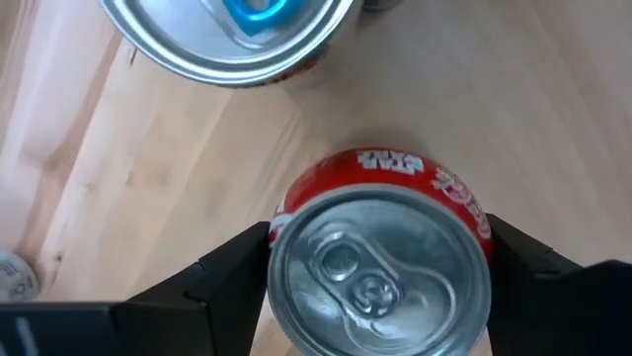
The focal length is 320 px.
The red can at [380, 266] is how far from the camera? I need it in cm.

Looks like 7.8 cm.

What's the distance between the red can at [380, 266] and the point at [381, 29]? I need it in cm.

Somewhere around 14.9 cm.

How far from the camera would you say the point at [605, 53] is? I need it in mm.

175 mm.

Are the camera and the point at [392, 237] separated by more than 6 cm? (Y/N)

Y

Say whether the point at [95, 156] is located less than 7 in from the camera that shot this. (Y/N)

N

